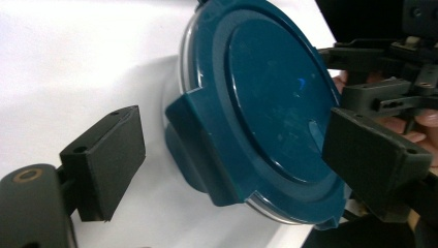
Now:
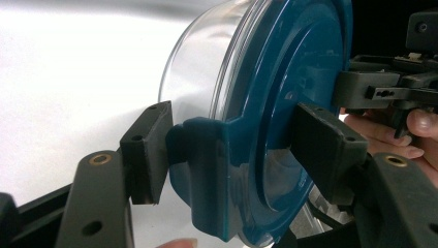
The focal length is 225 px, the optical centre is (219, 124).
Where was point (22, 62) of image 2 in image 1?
[39, 54]
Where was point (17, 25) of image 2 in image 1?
[30, 12]
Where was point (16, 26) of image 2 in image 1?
[29, 13]
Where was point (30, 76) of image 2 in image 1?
[49, 70]
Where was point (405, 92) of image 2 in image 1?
moved
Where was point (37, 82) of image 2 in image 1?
[57, 75]
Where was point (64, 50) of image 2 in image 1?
[82, 39]
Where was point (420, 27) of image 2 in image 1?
moved
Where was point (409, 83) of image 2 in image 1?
moved
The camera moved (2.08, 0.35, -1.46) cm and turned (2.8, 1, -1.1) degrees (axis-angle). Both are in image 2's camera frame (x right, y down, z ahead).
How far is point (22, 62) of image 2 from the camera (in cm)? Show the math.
Match in image 1: (39, 54)
Lens distortion: small
With the camera's turn undone = (39, 54) rotated by (-2.8, -1, 1.1) degrees = (36, 62)
Shift in x = 36 - 22 = 14 px
Pixels from centre = 36 - 219 = -183 px
Depth = (focal length · move right - pixels from centre · move ahead) / shift = (225 · 2.08 - (-183) · (-1.46)) / 14 = (468 - 267.18) / 14 = 200.82 / 14 = 14.3 cm
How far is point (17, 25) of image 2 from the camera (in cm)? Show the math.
Match in image 1: (30, 12)
Lens distortion: small
With the camera's turn undone = (30, 12) rotated by (-2.8, -1, 1.1) degrees = (30, 20)
Shift in x = 30 - 17 = 13 px
Pixels from centre = 30 - 219 = -189 px
Depth = (focal length · move right - pixels from centre · move ahead) / shift = (225 · 2.08 - (-189) · (-1.46)) / 13 = (468 - 275.94) / 13 = 192.06 / 13 = 14.8 cm
